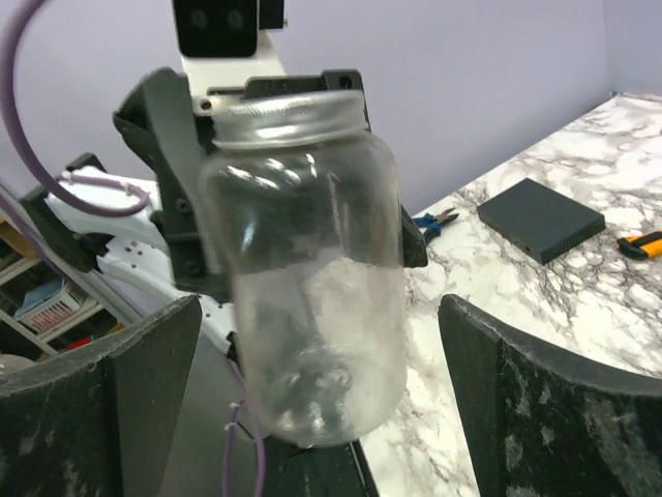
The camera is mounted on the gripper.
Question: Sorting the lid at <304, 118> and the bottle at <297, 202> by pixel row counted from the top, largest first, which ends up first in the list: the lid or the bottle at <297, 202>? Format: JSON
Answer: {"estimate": "the bottle"}

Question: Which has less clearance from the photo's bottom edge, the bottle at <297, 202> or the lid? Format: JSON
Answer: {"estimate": "the bottle"}

